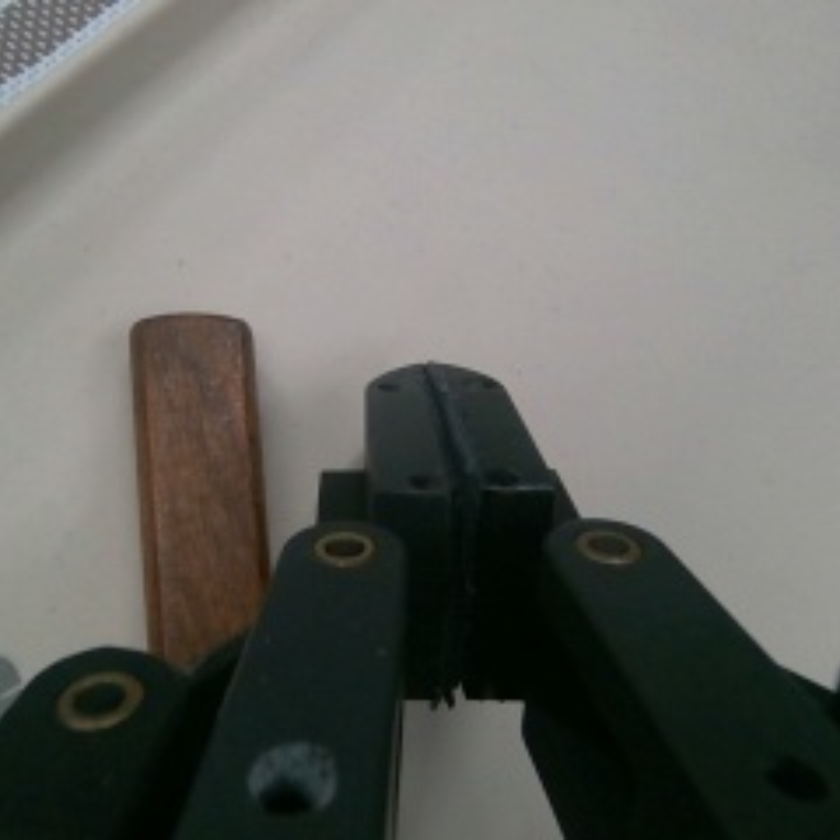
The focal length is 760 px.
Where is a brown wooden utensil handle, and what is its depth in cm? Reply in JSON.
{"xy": [197, 474], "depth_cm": 9.7}
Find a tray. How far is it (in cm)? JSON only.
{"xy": [691, 211], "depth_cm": 14.3}
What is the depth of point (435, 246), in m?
0.13
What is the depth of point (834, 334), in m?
0.14
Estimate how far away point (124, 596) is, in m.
0.10
